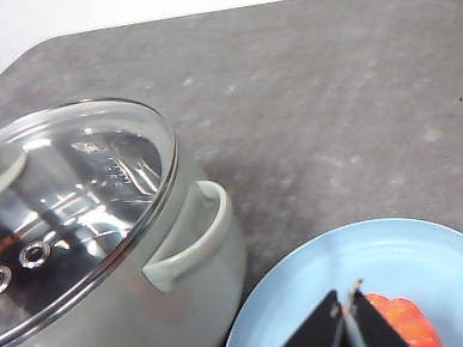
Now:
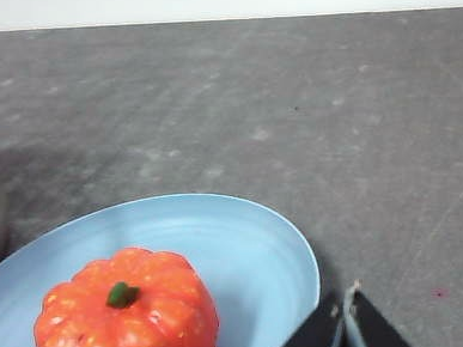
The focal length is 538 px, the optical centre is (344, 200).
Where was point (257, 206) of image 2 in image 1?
[454, 232]
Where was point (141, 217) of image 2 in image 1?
[350, 239]
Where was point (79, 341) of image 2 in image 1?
out of view
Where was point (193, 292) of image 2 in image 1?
[430, 341]
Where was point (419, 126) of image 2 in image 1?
out of view
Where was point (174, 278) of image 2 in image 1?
[413, 328]
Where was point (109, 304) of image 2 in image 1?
out of view
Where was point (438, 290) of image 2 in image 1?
out of view
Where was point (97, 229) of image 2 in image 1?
[317, 252]
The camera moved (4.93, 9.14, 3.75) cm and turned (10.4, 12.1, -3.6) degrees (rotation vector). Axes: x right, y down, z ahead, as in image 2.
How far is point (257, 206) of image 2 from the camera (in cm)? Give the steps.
Same point in image 1: (454, 232)
Lens distortion: small
With the camera's turn undone = (454, 232) rotated by (-10.4, -12.1, 3.6) degrees = (335, 334)
Disparity in y = 334 - 206 = 128 px
Pixels from centre = 334 - 200 = 134 px
Depth = (focal length * move down - pixels from centre * move ahead) / disparity = (538 * 9.14 - 134 * 3.75) / 128 = (4917.32 - 502.5) / 128 = 4414.82 / 128 = 34.5 cm
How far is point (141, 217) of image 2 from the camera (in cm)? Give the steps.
Same point in image 1: (350, 239)
Lens distortion: small
With the camera's turn undone = (350, 239) rotated by (-10.4, -12.1, 3.6) degrees = (227, 338)
Disparity in y = 338 - 217 = 121 px
Pixels from centre = 338 - 200 = 138 px
Depth = (focal length * move down - pixels from centre * move ahead) / disparity = (538 * 9.14 - 138 * 3.75) / 121 = (4917.32 - 517.5) / 121 = 4399.82 / 121 = 36.4 cm
